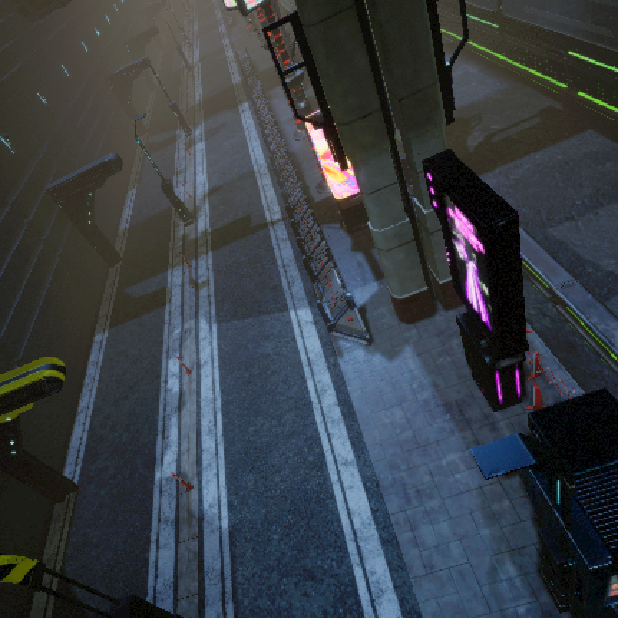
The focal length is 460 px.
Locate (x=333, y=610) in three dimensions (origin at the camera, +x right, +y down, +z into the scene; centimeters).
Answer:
(43, 606, 982)

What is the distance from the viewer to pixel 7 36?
2046 cm

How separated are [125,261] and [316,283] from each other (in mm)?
11316

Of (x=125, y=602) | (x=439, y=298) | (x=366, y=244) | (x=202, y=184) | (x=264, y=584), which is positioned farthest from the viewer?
(x=202, y=184)

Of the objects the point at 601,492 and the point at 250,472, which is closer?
the point at 601,492

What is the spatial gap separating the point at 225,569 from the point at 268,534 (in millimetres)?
1260

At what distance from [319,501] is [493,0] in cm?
2625

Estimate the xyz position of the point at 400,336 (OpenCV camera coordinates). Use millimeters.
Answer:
(2589, 738, 13793)

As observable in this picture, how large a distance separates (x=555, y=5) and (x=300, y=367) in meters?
20.6

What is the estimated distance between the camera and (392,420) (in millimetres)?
12137

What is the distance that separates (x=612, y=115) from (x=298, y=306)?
1436 cm

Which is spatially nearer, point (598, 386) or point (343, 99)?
point (343, 99)

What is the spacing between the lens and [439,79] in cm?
950

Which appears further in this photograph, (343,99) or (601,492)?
(343,99)

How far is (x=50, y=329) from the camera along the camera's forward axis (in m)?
16.5

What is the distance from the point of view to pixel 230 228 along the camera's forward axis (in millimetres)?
20997

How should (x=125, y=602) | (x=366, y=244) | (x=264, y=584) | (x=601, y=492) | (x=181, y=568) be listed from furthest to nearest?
(x=366, y=244)
(x=181, y=568)
(x=264, y=584)
(x=125, y=602)
(x=601, y=492)

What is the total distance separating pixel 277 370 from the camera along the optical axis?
14419mm

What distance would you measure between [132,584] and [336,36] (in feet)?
43.2

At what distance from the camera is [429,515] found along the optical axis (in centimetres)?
1045

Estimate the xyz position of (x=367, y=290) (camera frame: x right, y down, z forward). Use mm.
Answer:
(1863, -671, 15449)

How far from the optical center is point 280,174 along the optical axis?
22339mm

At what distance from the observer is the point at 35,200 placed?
724 inches
